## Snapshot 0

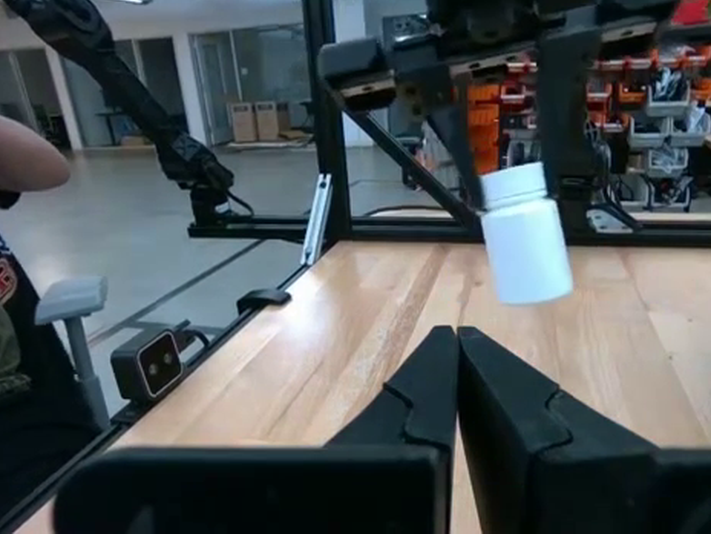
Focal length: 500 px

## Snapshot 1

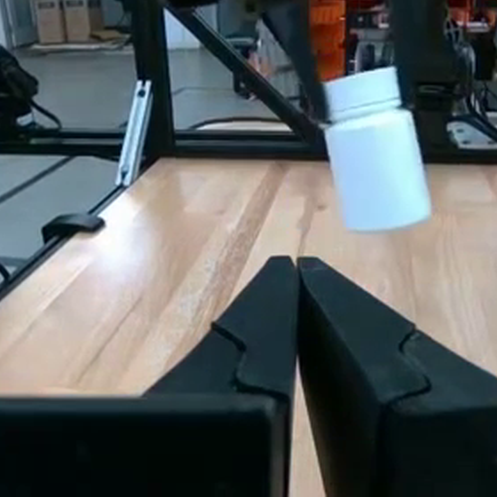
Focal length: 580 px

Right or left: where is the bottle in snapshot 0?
right
